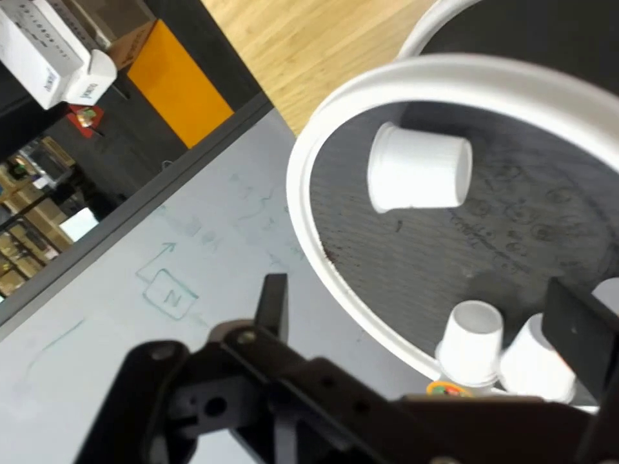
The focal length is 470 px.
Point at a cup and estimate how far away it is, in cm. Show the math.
Pixel: (472, 344)
Endpoints: (463, 386), (476, 300)
Size in the image = sqrt((476 - 463)**2 + (386 - 300)**2) = 87 px
Physical size ~ 6.6 cm
Distance from the camera = focal length * physical size / size in the image = 470 * 6.6 / 87 = 35.7 cm
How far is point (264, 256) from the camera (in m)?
1.108
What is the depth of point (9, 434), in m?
0.778
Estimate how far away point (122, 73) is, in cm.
259.4
